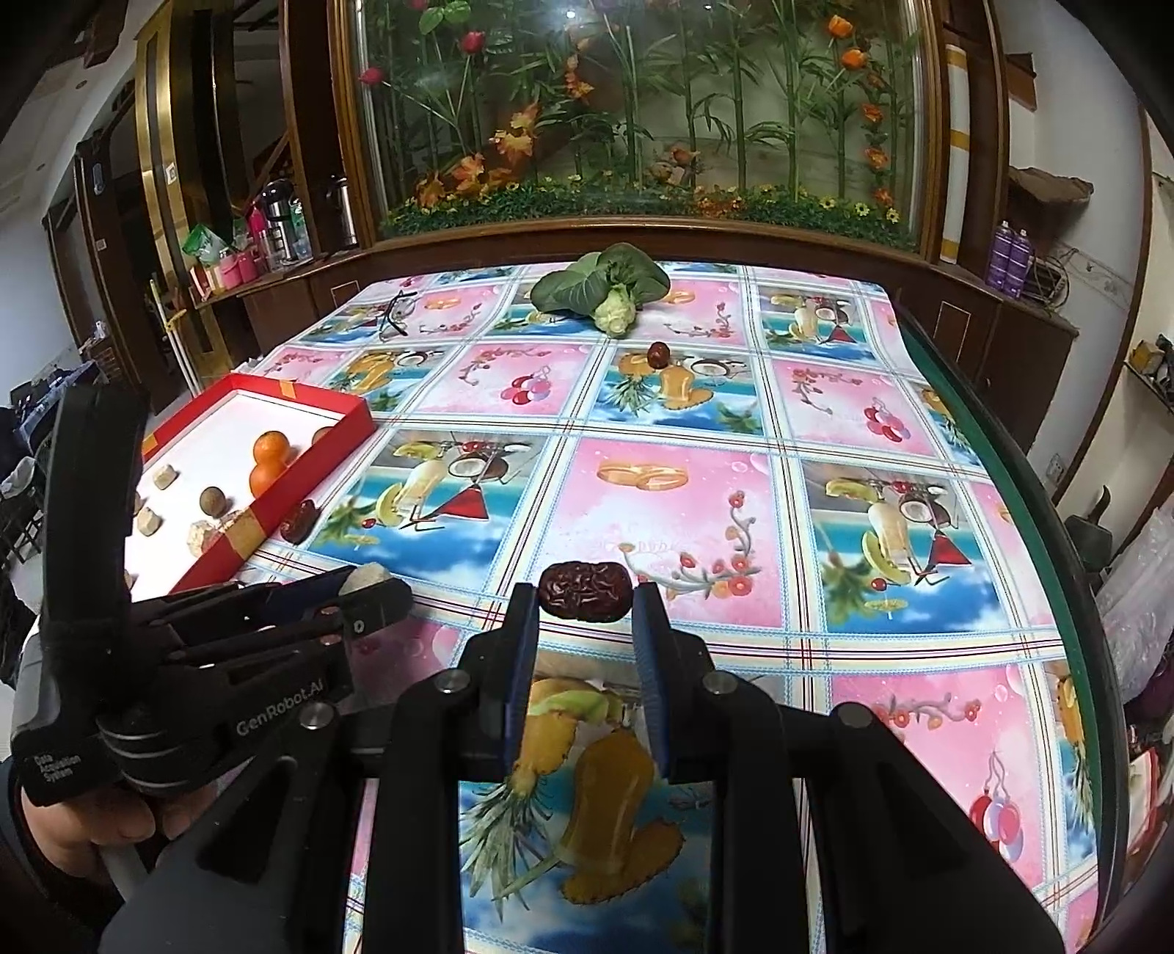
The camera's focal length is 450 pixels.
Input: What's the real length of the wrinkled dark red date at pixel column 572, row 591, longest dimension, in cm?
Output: Around 2.4 centimeters long.
